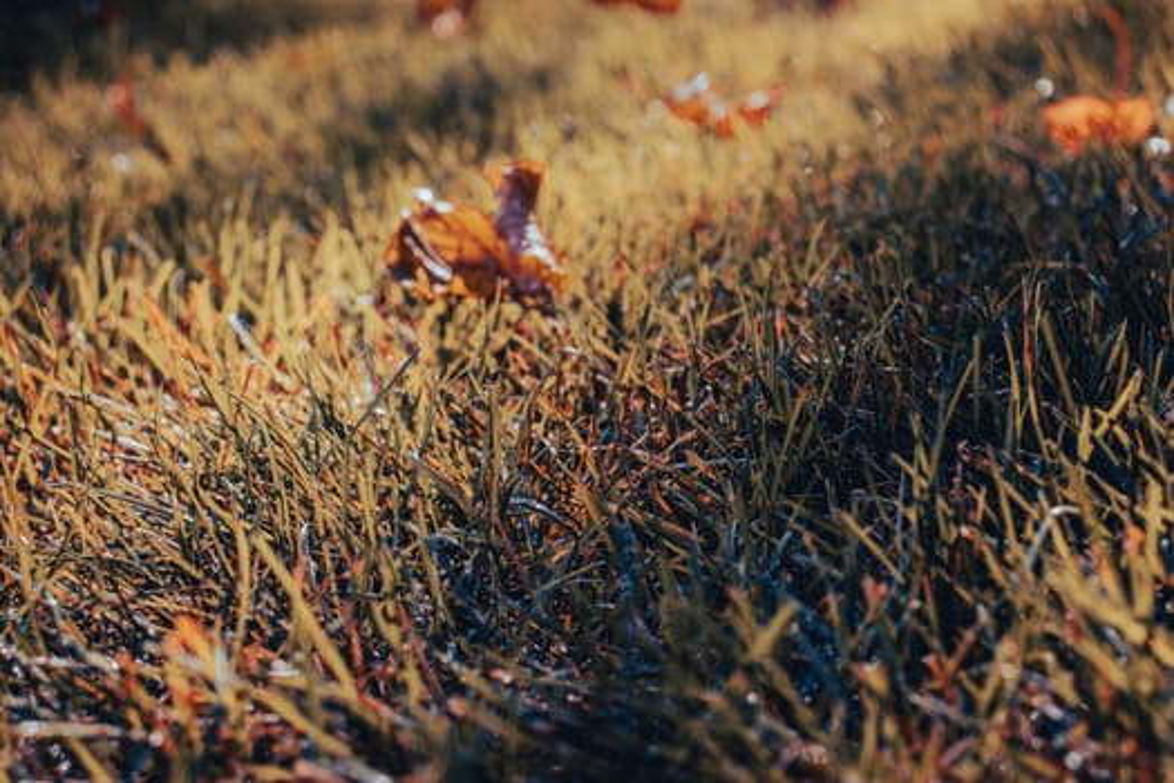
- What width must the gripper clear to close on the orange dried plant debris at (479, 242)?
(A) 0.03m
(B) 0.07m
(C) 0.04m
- (B)
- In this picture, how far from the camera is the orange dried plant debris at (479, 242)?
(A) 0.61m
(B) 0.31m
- (A)
